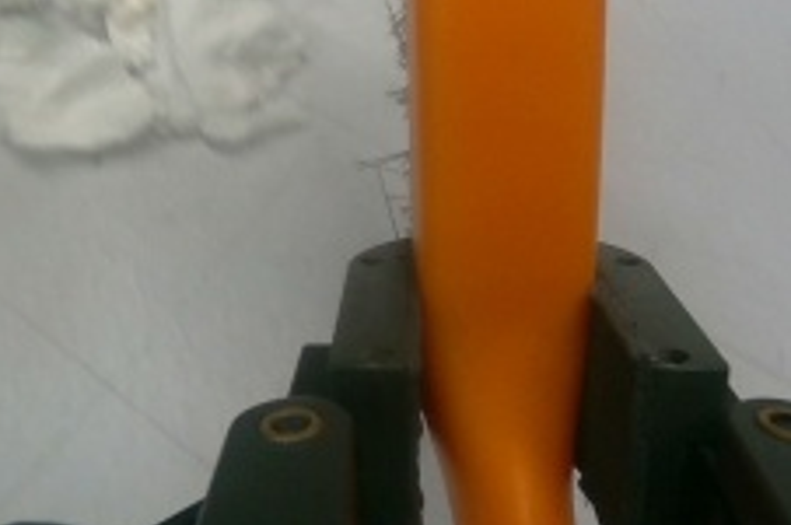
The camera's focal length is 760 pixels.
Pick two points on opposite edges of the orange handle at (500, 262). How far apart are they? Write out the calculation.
Physical span: about 2.1 cm
Edge pixels: (418, 262), (593, 262)
Apparent span = 593 - 418 = 175 px
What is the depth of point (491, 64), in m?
0.083
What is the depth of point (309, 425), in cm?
7.3
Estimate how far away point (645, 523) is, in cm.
7.8
